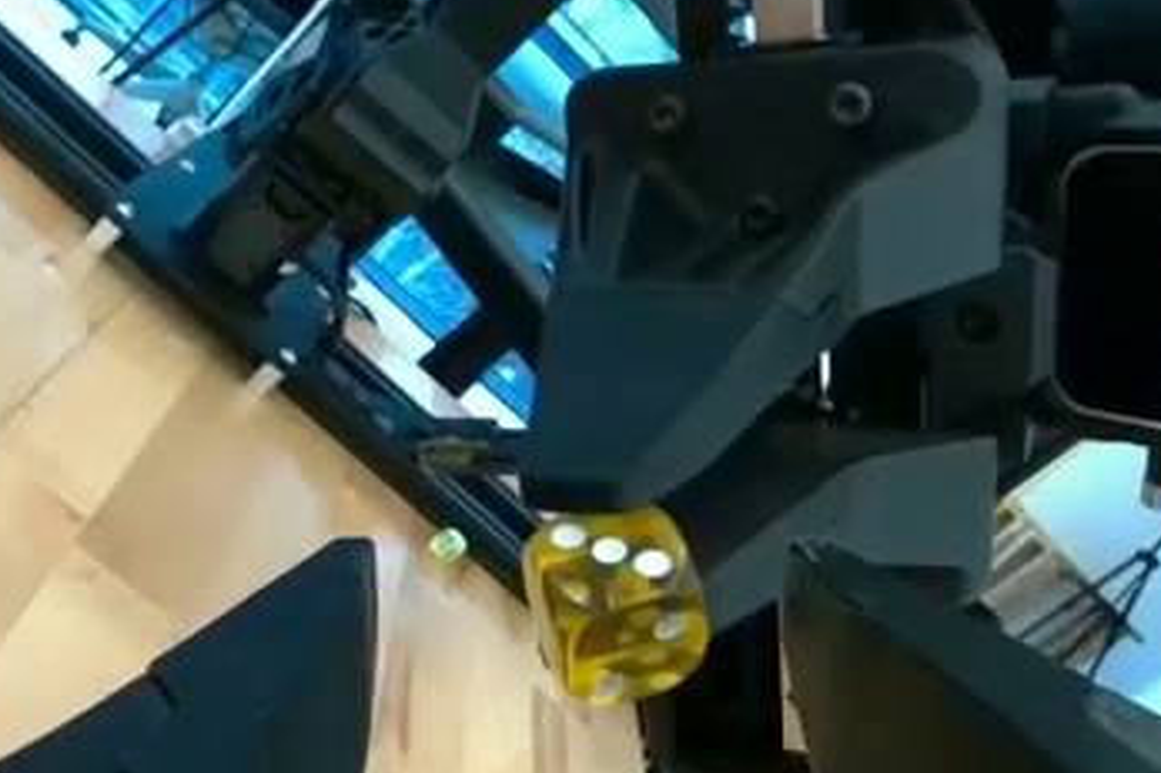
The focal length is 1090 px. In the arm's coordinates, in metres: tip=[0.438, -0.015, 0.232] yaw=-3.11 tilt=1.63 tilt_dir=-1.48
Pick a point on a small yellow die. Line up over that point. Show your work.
Small yellow die: pixel (610, 607)
Going straight down, the gripper lands at: (572, 588)
Error right in the image ≈ 0.002 m
Error up in the image ≈ -0.006 m
Image right, in the arm's axes = (cos(yaw), sin(yaw)) = (cos(-3.11), sin(-3.11)) = (-1.000, -0.032)
Image up, in the arm's axes = (-sin(yaw), cos(yaw)) = (0.032, -1.000)
Move = error right × image right + error up × image up = 0.002 × (-1.000, -0.032) + (-0.006) × (0.032, -1.000) = (-0.002, 0.006) m
New position = tip + move = (0.438, -0.015) + (-0.002, 0.006) = (0.436, -0.009) m
Distance to move = √((-0.002)² + 0.006²) = 0.006 m
Already lined up (within 0.02 m)? 0.006 < 0.02, so yes
